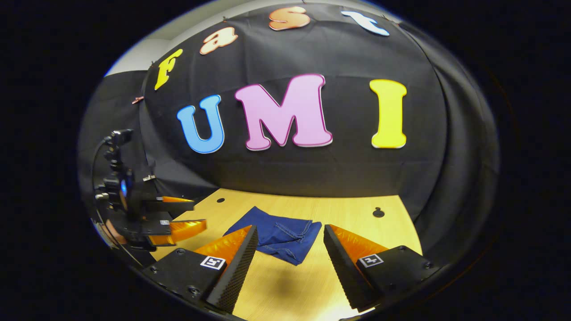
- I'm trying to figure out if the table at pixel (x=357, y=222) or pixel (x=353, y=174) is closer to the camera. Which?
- the table at pixel (x=357, y=222)
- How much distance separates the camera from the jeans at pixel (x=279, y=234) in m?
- approx. 0.407m
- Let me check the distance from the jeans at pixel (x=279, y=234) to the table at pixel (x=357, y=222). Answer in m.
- approx. 0.324m
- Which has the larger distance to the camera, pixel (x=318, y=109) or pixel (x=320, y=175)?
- pixel (x=320, y=175)
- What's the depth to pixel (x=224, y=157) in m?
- approx. 0.691m
